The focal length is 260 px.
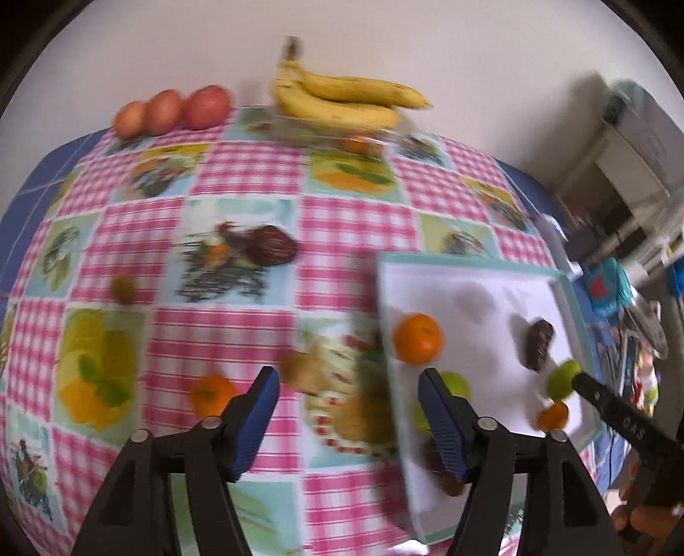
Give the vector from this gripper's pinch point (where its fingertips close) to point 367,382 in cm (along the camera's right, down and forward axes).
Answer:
(1.6, 2.6, 5.8)

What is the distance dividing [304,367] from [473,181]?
37.8cm

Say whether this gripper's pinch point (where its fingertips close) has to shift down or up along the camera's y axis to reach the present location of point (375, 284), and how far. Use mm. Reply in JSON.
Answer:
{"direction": "up", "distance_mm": 49}

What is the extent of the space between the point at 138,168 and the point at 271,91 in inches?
7.67

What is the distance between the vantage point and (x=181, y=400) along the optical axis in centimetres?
15.0

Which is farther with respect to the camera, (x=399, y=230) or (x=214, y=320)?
(x=399, y=230)

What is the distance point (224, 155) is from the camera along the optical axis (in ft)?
0.85

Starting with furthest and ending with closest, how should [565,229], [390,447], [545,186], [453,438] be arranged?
1. [545,186]
2. [565,229]
3. [390,447]
4. [453,438]

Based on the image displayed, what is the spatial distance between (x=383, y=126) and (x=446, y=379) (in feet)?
0.95

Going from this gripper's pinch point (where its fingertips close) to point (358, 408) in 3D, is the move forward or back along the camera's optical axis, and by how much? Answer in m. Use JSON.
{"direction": "forward", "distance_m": 0.048}

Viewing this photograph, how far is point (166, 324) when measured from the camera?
6.73 inches

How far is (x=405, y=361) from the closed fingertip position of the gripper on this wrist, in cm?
6.9

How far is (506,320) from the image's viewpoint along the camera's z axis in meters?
0.24

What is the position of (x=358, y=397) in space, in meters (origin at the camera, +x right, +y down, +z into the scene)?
(0.009, 0.070, 0.182)

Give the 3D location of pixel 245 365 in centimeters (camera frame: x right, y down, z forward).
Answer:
(-7.2, 4.6, 17.4)

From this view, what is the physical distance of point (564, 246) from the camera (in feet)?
1.00

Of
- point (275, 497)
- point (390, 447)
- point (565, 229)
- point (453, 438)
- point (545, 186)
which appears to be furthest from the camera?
point (545, 186)

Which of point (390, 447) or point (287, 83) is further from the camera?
point (287, 83)

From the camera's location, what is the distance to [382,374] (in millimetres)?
194

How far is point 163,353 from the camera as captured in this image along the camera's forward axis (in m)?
0.16

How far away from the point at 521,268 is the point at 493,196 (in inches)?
6.61

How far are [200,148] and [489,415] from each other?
1.445 feet

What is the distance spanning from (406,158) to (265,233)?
26.4 cm

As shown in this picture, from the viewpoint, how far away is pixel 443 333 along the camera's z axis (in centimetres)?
21.8

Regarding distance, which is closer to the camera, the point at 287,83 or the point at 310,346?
the point at 310,346

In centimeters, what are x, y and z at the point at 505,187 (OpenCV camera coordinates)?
(29.0, -20.6, 38.2)

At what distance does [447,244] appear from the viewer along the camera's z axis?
263mm
